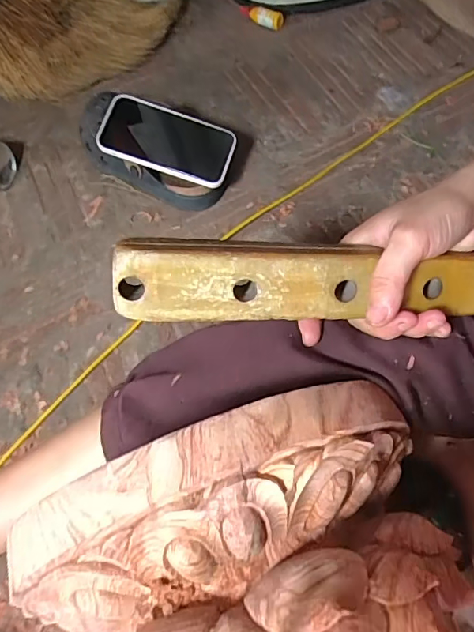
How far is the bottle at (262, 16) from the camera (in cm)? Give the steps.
Endpoints: (240, 9), (284, 22)
Real size ≈ 7.3 cm
Apparent size = √((284 - 240)² + (22 - 9)²) = 46 px
Focal length ≈ 470 px
Distance = focal length × real size / apparent size = 470 × 7.3 / 46 = 74.6 cm
